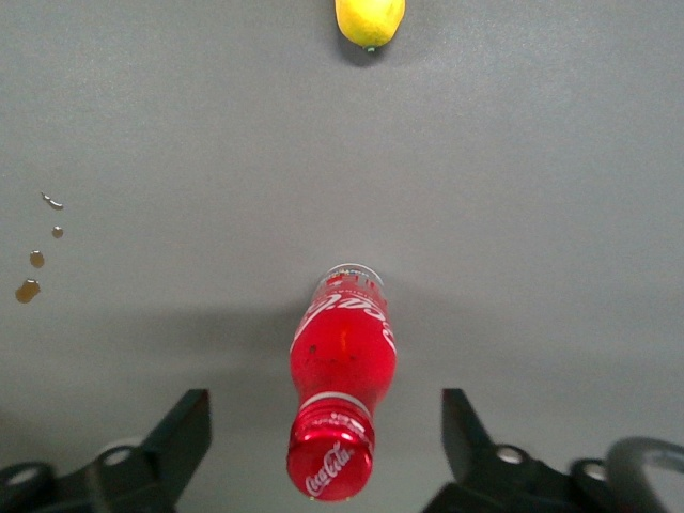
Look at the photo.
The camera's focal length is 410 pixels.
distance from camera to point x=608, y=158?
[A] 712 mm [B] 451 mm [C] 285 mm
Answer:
C
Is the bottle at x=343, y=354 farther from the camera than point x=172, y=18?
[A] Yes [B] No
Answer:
B
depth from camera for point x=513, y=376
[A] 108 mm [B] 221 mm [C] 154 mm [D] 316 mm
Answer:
D
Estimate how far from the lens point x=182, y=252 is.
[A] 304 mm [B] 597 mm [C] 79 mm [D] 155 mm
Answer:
A
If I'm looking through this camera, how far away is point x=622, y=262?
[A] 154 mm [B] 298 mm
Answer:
B
